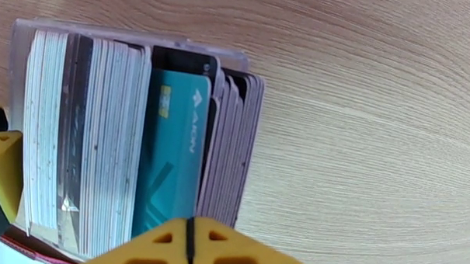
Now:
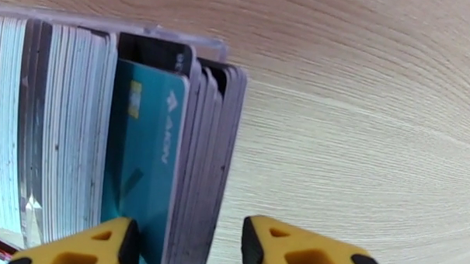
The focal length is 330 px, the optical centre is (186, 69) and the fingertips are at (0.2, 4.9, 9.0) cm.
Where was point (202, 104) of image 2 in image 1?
[225, 106]
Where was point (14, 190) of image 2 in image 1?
[52, 188]
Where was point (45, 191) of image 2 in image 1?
[83, 188]
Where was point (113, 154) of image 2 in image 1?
[145, 151]
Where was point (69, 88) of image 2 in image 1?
[108, 94]
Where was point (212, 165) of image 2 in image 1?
[234, 160]
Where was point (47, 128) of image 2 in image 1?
[88, 130]
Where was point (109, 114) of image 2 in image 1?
[144, 117]
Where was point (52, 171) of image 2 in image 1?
[90, 170]
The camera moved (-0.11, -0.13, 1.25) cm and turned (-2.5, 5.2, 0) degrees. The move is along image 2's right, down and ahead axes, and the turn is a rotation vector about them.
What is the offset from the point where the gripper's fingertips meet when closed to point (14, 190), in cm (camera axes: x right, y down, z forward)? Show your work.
In image 1: (52, 188)
Lens distortion: too large to triangulate
Depth ≈ 10.3 cm
Right of the camera ≈ -6.4 cm
Down from the camera ≈ 4.5 cm
Offset = (right, down, depth) − fingertips = (-6.4, 4.5, 10.3) − (0.2, 4.9, 9.0) = (-6.6, -0.4, 1.3) cm
Between the fingers? no
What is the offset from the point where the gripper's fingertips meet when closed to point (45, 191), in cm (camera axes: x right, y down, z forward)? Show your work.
In image 1: (83, 188)
Lens distortion: too large to triangulate
Depth ≈ 9.1 cm
Right of the camera ≈ -4.5 cm
Down from the camera ≈ 3.9 cm
Offset = (right, down, depth) − fingertips = (-4.5, 3.9, 9.1) − (0.2, 4.9, 9.0) = (-4.7, -1.0, 0.1) cm
Between the fingers? maybe
